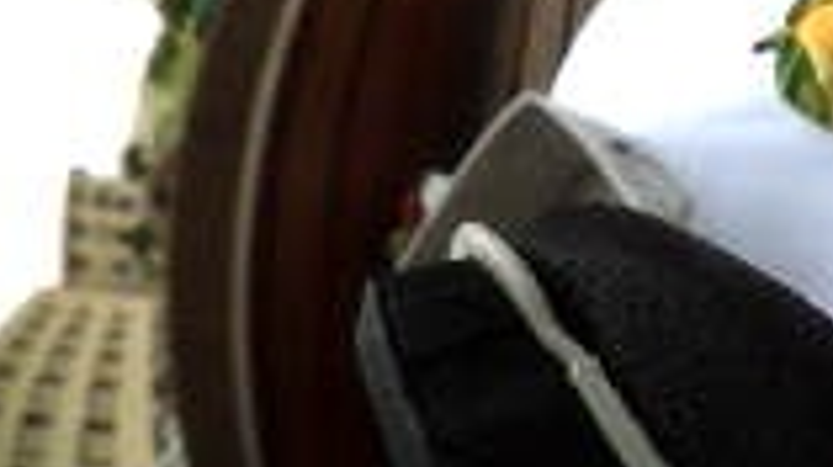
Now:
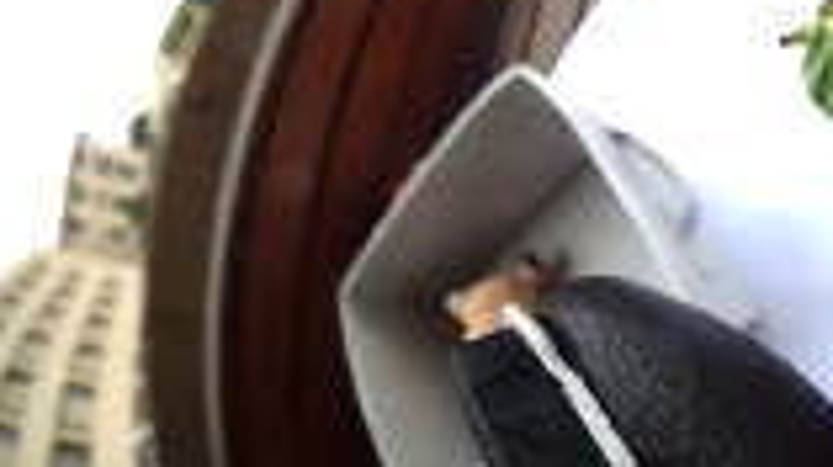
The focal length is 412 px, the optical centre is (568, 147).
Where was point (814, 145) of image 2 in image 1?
[789, 137]
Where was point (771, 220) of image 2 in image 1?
[756, 205]
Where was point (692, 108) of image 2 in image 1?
[680, 111]
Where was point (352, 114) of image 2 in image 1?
[358, 129]
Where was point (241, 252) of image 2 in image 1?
[263, 271]
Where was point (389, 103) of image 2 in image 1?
[392, 115]
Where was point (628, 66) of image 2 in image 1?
[621, 74]
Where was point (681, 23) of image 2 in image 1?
[666, 32]
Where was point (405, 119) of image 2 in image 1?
[409, 129]
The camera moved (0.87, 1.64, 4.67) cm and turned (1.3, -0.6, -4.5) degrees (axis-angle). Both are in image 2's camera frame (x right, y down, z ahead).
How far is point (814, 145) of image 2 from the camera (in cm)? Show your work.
Match in image 1: (789, 137)
Lens distortion: too large to triangulate
Estimated depth: about 28.9 cm
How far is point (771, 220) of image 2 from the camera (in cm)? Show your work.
Match in image 1: (756, 205)
Lens distortion: too large to triangulate
Estimated depth: about 29.1 cm
